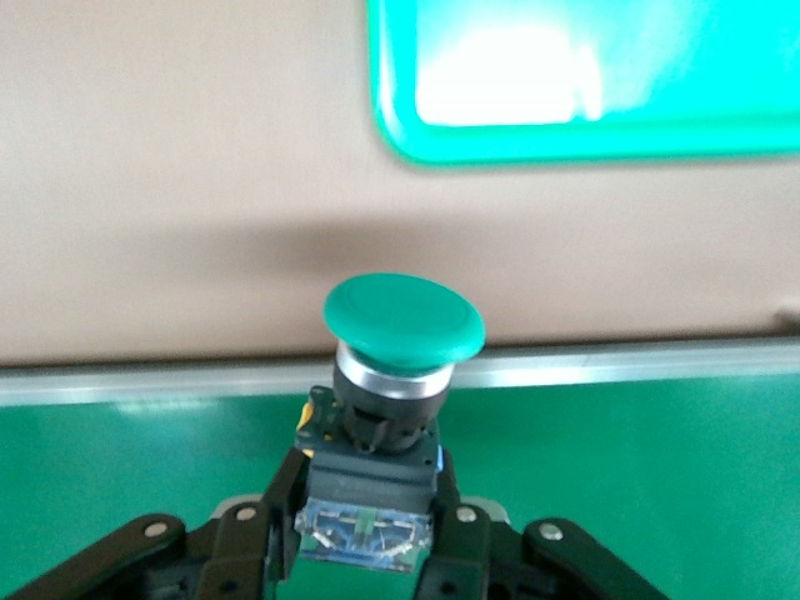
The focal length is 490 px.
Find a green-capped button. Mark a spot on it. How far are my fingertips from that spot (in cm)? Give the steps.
Where the fingertips would meet: pixel (371, 478), depth ≈ 16.4 cm
Green-capped button: pixel (409, 324), depth ≈ 11.9 cm
Forward = object depth - fingertip depth = 11.9 - 16.4 = -4.5 cm
Right of the fingertips ≈ 1.2 cm
Down from the fingertips ≈ -5.4 cm
Distance = sqrt(forward^2 + right^2 + down^2) = sqrt((-4.5)^2 + 1.2^2 + (-5.4)^2) = 7.1 cm
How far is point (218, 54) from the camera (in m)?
0.236
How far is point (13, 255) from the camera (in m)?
0.264
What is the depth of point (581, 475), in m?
0.214
